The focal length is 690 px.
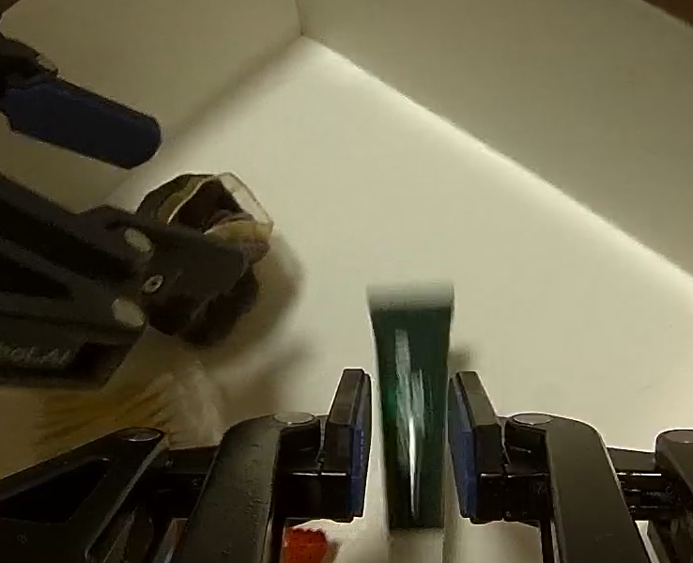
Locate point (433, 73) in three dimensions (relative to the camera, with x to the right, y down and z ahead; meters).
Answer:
(0.034, -0.081, 0.264)

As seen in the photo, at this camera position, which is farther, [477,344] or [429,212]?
[429,212]

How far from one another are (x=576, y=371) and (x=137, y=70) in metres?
0.196

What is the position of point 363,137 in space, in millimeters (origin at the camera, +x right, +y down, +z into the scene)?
(7, -58, 281)

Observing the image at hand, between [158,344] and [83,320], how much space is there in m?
0.130

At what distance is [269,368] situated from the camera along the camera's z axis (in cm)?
24.3

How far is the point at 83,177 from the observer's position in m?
0.267

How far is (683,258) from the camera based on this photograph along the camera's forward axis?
0.752ft

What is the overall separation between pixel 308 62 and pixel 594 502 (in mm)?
266

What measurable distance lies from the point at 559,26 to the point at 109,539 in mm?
186

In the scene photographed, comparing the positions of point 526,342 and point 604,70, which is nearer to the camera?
point 604,70

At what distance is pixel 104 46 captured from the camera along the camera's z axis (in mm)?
236

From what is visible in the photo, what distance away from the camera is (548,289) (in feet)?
0.791

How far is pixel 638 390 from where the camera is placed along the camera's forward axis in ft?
0.722

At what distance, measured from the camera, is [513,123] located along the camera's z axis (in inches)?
9.74

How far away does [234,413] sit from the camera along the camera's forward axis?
236mm

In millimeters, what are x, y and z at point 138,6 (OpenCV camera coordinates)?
(-78, -99, 236)

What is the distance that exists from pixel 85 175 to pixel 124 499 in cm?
21.8

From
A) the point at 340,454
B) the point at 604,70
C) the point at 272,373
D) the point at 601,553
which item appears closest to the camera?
the point at 601,553

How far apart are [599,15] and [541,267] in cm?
9.7

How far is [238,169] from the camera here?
283 millimetres

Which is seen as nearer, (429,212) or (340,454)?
(340,454)

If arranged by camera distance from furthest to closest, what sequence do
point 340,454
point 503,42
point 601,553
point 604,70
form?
point 503,42, point 604,70, point 340,454, point 601,553
